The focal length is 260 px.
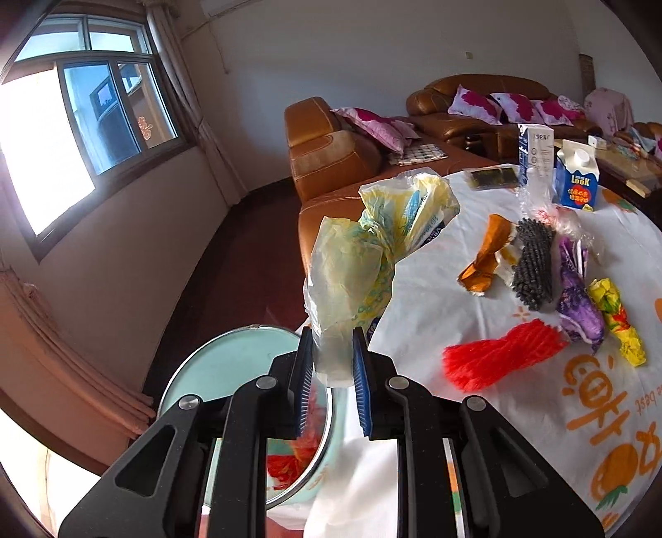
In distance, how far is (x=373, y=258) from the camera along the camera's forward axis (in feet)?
0.43

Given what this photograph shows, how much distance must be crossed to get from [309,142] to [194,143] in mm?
1451

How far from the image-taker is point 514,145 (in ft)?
4.83

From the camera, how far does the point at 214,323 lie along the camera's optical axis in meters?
1.33

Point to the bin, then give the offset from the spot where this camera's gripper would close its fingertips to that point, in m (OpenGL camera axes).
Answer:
(232, 364), offset (-0.135, -0.092, -0.183)

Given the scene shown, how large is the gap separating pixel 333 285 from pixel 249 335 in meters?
0.22

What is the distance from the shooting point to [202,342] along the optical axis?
1236 mm

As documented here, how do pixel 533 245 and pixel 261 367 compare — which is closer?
pixel 533 245

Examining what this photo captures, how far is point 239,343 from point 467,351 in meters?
0.26

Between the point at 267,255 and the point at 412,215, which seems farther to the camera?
the point at 267,255

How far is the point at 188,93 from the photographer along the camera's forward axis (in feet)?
5.27

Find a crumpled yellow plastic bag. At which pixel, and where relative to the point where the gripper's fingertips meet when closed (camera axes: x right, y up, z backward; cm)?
[372, 248], offset (2.2, 4.7, -0.1)

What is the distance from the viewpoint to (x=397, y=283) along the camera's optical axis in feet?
0.87

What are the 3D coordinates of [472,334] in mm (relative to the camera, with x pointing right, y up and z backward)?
(125, -55, -197)

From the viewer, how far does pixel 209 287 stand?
164.4 centimetres

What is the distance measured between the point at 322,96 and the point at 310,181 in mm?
1630

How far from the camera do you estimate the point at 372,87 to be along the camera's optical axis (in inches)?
81.34

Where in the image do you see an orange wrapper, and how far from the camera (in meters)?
[484,261], 0.239 meters

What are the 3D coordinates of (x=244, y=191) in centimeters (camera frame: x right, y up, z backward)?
(-89.8, 82.7, -244.3)

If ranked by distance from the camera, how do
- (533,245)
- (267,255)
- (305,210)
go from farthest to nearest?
(267,255) > (305,210) > (533,245)
